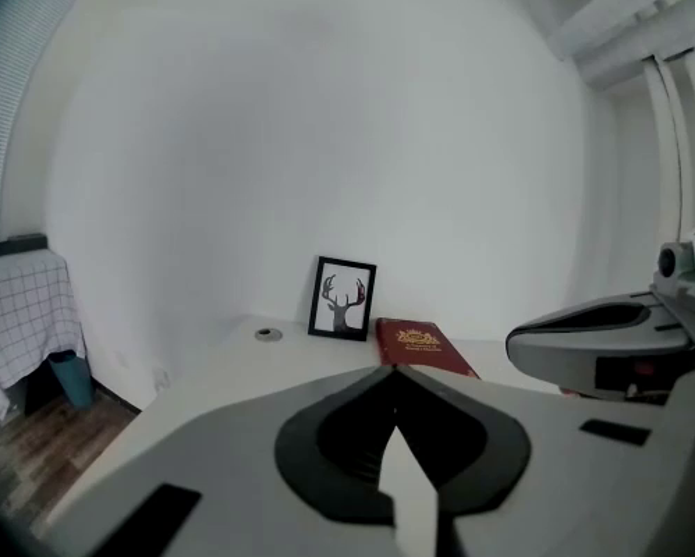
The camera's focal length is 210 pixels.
The gold emblem at pixel [419, 346] lies at roughly 17.7 inches from the camera.
The range from the camera to the spot at pixel [309, 165] is 19.8 inches.
The distance from the camera to the spot at pixel [340, 265] is 21.6 inches.
From the look of it, the spot at pixel [353, 215] is 20.8 inches from the camera.
The spot at pixel [421, 213] lies at roughly 20.3 inches from the camera.
The Euclidean distance from the spot at pixel [353, 215] to the spot at pixel [538, 93] measures 31.9 inches.
The spot at pixel [538, 93] appears at a camera distance of 14.7 inches.
